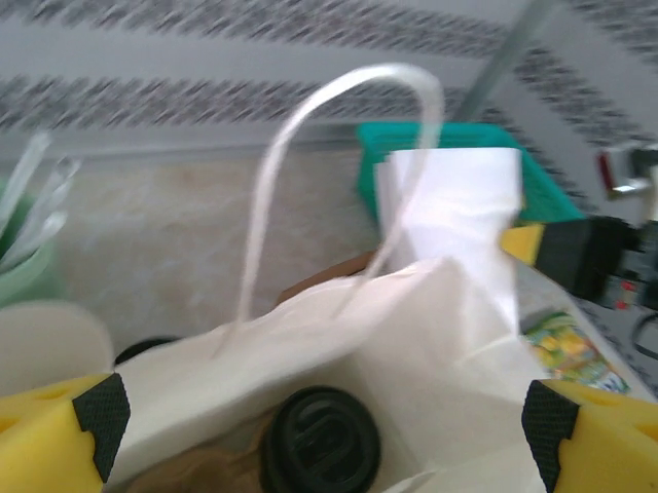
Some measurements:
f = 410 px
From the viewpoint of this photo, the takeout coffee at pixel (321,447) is 0.298 m away.
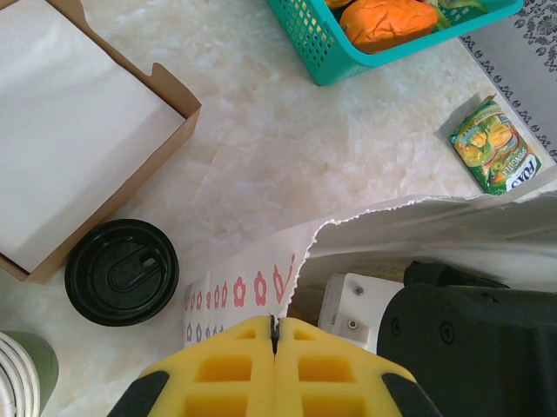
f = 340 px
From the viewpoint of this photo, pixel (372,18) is 0.394 m away.
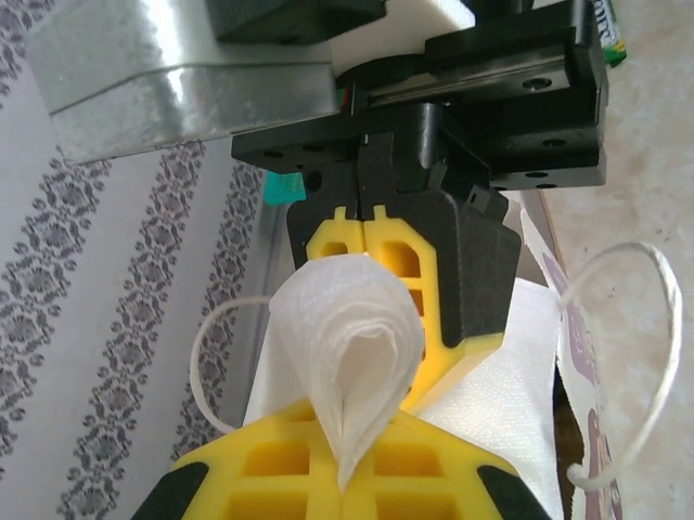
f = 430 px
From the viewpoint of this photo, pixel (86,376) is 0.529 m away.
